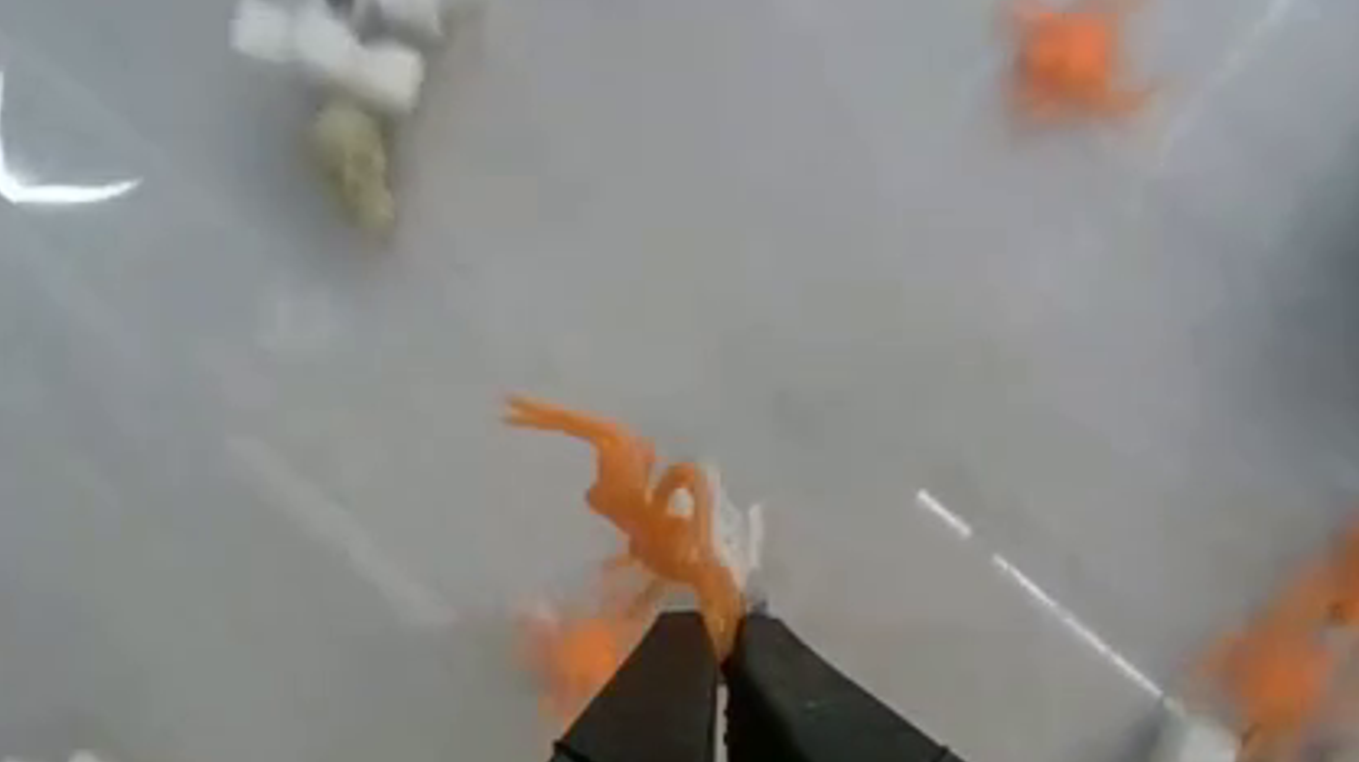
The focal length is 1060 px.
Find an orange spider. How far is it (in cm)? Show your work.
Location: (1067, 66)
Opposite edges: (1076, 0), (1083, 117)
Size in the image = √((1083 - 1076)² + (117 - 0)²) = 117 px
Real size ≈ 2.4 cm
Depth = focal length × real size / size in the image = 1060 × 2.4 / 117 = 21.7 cm
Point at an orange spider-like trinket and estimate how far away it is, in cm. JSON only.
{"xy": [1298, 669], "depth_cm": 19.5}
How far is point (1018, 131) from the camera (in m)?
0.206
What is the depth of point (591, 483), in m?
0.204
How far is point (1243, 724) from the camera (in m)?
0.195
